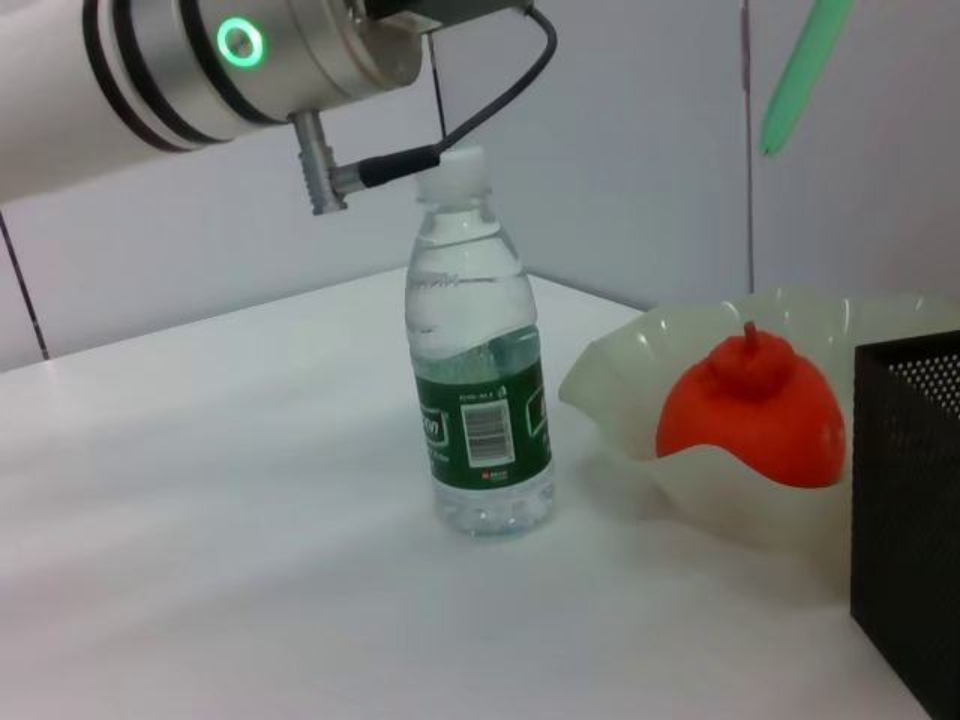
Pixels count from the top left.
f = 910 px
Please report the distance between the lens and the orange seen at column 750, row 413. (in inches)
16.4 in.
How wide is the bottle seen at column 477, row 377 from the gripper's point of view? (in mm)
58 mm.
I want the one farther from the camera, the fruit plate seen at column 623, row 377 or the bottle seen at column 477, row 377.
The fruit plate.
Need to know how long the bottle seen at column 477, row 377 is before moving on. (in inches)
7.0 in.
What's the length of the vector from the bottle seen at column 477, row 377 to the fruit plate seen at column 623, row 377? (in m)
0.119 m.
